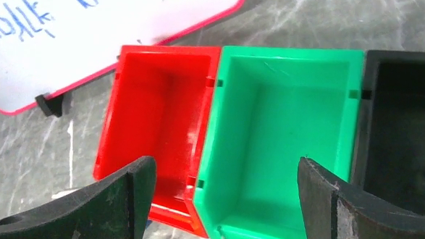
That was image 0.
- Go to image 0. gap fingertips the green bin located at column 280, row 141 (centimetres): 19
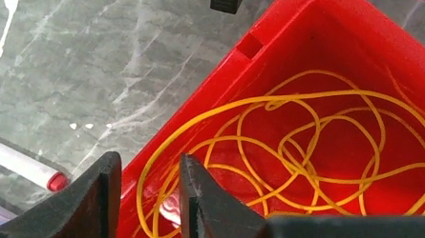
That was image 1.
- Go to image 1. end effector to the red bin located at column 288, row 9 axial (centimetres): 3
